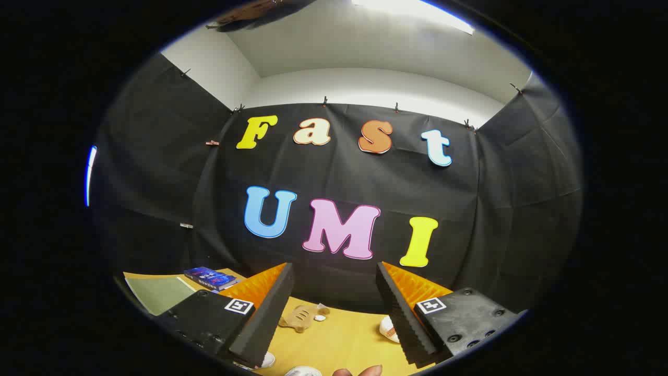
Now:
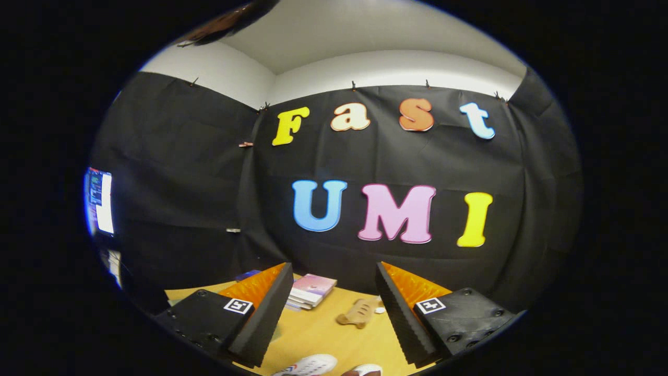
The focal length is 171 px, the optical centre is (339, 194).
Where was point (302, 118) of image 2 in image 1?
[269, 126]
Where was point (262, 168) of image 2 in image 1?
[222, 170]
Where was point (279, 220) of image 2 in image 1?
[230, 222]
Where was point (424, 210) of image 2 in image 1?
[367, 229]
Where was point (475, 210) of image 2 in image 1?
[419, 233]
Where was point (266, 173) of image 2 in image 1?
[226, 174]
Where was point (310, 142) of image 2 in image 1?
[271, 151]
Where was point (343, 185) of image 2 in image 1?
[293, 196]
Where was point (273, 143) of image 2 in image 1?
[237, 146]
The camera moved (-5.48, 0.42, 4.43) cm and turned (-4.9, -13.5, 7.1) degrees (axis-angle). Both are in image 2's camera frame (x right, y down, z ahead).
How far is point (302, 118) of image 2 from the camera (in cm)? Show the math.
Same point in image 1: (269, 126)
Lens distortion: too large to triangulate
Depth ≈ 109.2 cm
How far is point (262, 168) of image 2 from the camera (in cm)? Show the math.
Same point in image 1: (222, 170)
Lens distortion: too large to triangulate
Depth ≈ 117.3 cm
